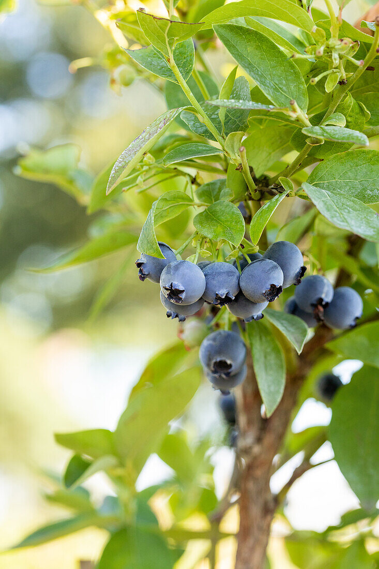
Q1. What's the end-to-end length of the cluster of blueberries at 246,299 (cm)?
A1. About 7cm.

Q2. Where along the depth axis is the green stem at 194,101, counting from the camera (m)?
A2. Roughly 0.21m from the viewpoint.

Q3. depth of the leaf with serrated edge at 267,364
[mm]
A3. It's about 260mm away.

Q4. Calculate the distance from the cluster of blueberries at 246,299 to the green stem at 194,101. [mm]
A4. Around 64mm, point to point.

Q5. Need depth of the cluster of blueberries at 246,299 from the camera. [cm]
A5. It's roughly 23cm from the lens.

